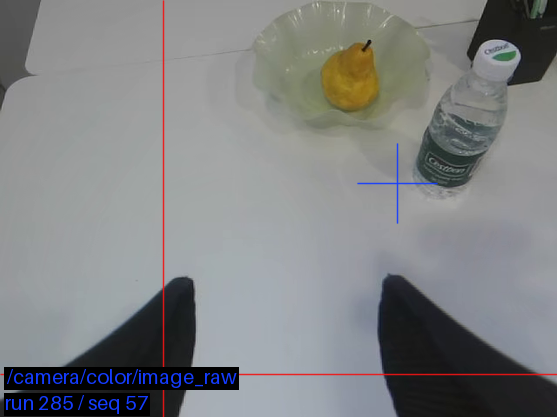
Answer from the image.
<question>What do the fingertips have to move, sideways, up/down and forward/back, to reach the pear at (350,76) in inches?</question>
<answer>3.1 inches to the right, 0.9 inches up, 16.2 inches forward.</answer>
